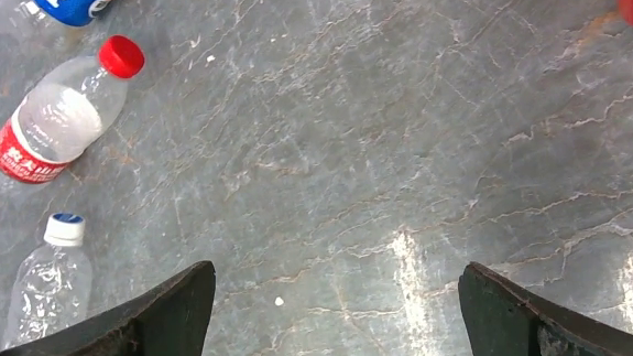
Using screen coordinates where y increases downward, is the dy needed to move a cursor from the bottle near (53, 279) to the red cap near (121, 58) positive or negative?
A. negative
B. positive
A.

Should a hand pushing the bottle near (53, 279) toward the gripper rest on its left side, camera's view?
A. no
B. yes
B.

